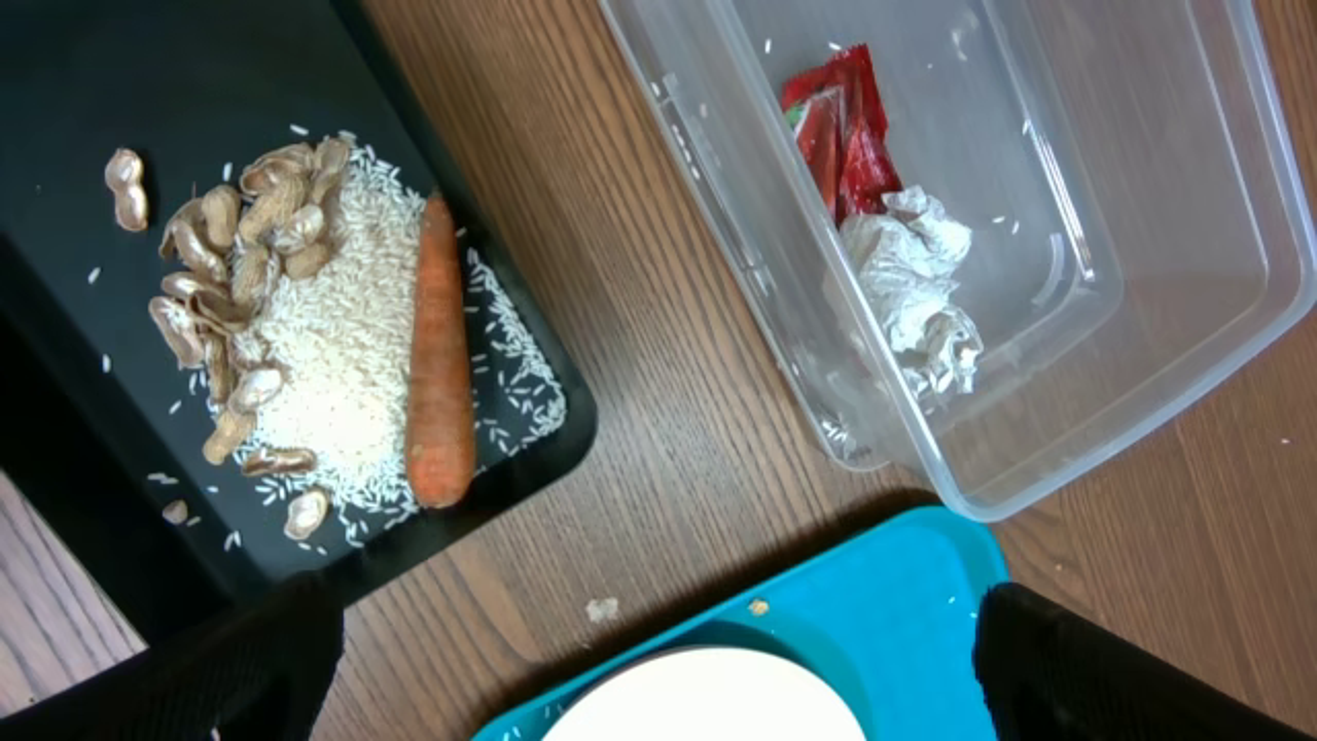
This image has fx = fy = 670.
### When adding a border on one side to centre the black tray at (180,81), which side is left without a border, right or left? Return JSON.
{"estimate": "right"}

### Tap the red wrapper on its left side, camera view. Does the red wrapper end up closer or farther, relative to the carrot? Return JSON.
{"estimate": "farther"}

### Which side of the carrot, left or right, should a spoon go if it must sit between the carrot and the red wrapper in the picture? Return JSON.
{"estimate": "right"}

### Moving the black tray at (180,81) away from the photo's centre by pushing: which side is the pusher on, right or left? Return JSON.
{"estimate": "right"}

### Reading the image from its top edge downward, does the carrot come before the red wrapper? Return JSON.
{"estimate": "no"}

